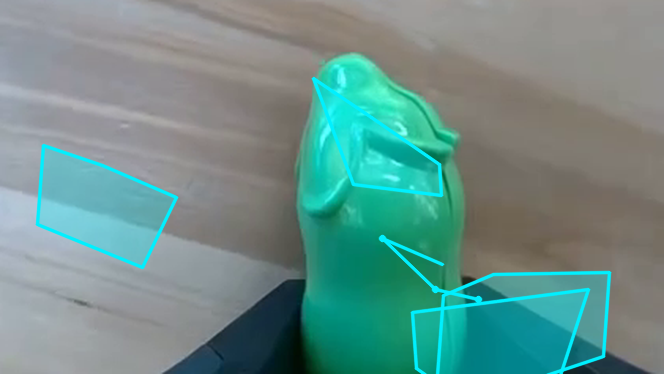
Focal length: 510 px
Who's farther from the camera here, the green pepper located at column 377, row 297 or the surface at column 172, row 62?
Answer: The surface at column 172, row 62.
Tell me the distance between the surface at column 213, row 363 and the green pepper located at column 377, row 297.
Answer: ~26 millimetres.
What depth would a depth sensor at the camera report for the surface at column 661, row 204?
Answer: ~108 millimetres.
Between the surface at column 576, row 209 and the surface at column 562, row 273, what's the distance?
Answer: ~14 millimetres.
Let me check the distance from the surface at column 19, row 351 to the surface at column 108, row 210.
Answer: ~36 millimetres.
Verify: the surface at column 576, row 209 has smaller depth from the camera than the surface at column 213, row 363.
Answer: No.
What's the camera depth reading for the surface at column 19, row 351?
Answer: ~106 millimetres.
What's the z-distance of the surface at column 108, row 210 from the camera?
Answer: ~105 millimetres.
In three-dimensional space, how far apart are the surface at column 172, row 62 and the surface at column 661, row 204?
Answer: ~105 millimetres.
